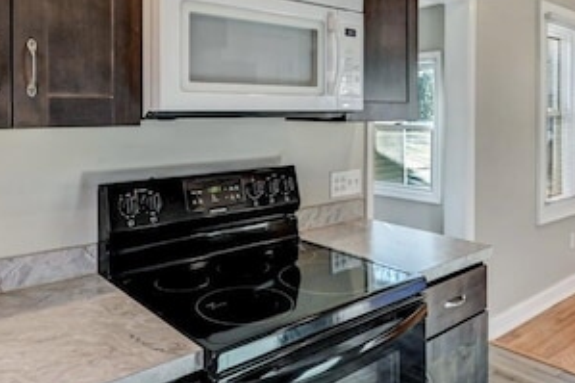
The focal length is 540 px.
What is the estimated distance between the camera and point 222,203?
1.93m

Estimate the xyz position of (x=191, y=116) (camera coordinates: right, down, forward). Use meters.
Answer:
(-0.28, -0.22, 1.53)

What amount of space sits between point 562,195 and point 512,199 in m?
0.95

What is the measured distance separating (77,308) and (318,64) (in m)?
1.04

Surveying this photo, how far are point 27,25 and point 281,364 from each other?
1019mm

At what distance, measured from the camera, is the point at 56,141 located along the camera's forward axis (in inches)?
63.5

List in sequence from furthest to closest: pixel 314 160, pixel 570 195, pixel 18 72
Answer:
pixel 570 195
pixel 314 160
pixel 18 72

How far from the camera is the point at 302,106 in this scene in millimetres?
1735

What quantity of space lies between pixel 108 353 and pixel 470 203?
2577mm

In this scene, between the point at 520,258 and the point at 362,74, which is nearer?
the point at 362,74

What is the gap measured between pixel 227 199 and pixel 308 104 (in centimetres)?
47

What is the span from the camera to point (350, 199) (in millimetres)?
2540

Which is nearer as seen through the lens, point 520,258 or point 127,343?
point 127,343

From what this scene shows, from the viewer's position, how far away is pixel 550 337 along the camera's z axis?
145 inches

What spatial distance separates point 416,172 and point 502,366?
145 centimetres

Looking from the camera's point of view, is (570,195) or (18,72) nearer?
(18,72)

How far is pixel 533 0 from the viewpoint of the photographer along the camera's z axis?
3.67 metres

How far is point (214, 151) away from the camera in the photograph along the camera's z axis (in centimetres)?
201

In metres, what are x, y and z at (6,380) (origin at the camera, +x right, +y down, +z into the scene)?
(-0.55, 0.36, 1.07)

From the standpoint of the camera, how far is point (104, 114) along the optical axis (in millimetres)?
1402

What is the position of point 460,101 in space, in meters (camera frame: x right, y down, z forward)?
(1.04, -0.56, 3.24)

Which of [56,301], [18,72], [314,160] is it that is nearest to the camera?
[18,72]

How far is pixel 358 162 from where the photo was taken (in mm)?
2563
